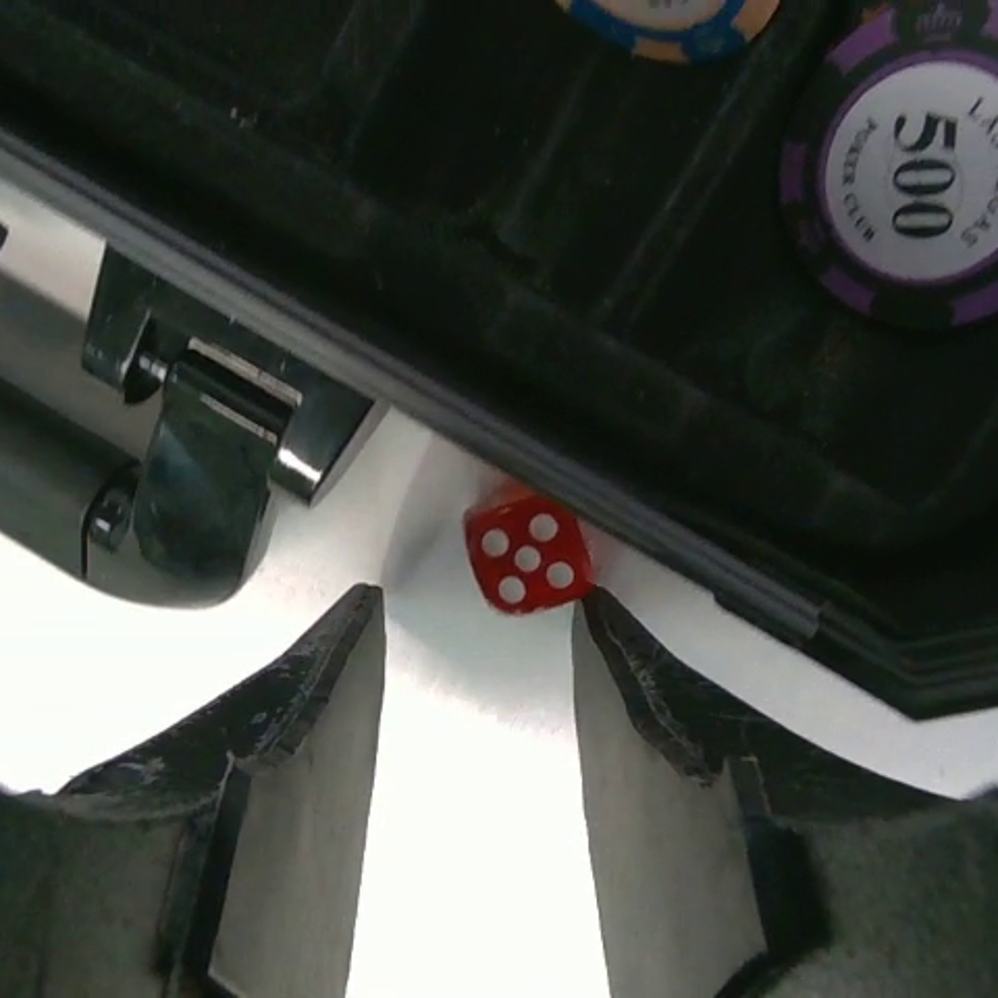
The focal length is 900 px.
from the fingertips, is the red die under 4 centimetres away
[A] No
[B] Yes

B

